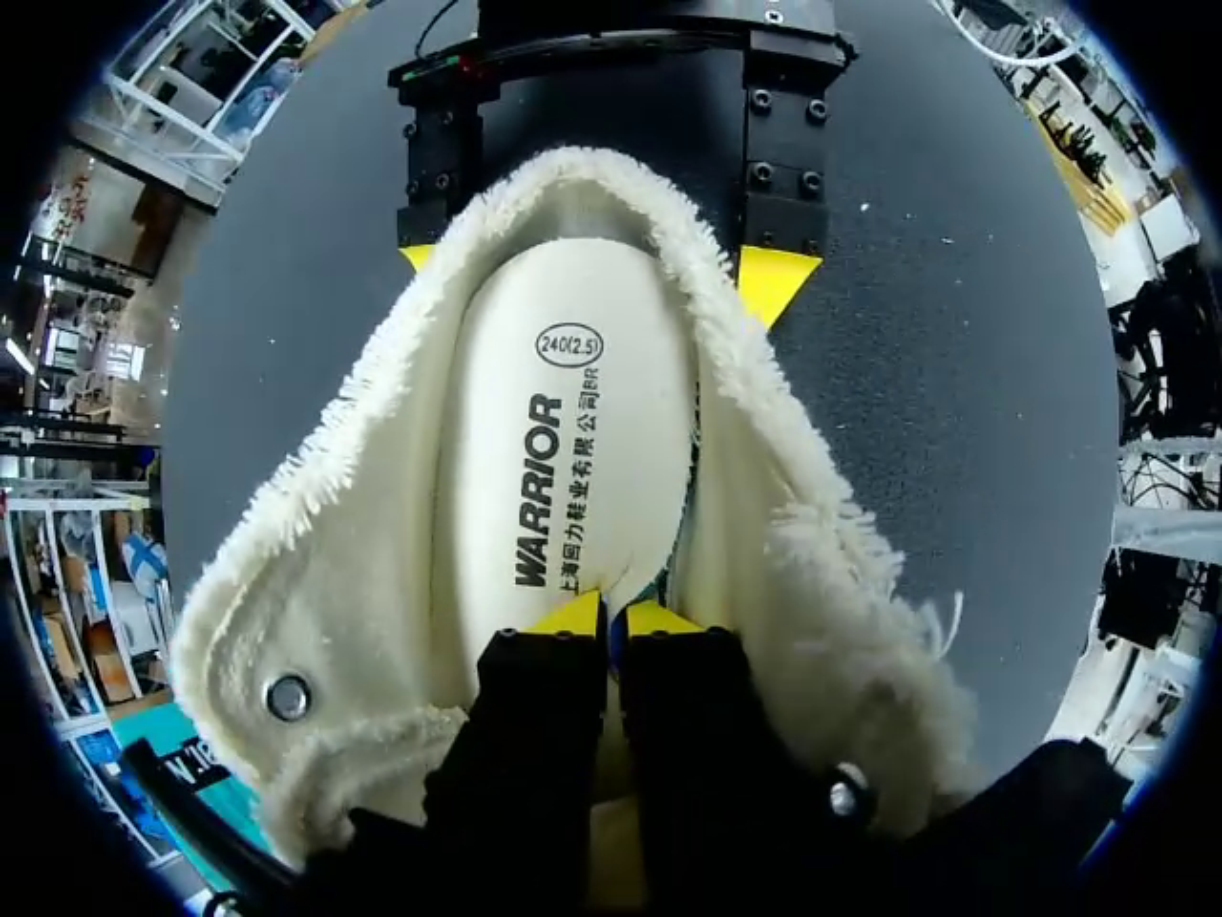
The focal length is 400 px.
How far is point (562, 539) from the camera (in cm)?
9.9
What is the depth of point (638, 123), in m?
0.120
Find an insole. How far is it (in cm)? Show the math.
Location: (569, 409)
Edge pixels: (441, 461), (686, 487)
Span in pixels = √((686 - 441)² + (487 - 461)²) = 246 px
Physical span ≈ 6.3 cm
Depth = focal length · physical span / span in pixels = 400 · 6.3 / 246 = 10.2 cm
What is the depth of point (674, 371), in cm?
9.9
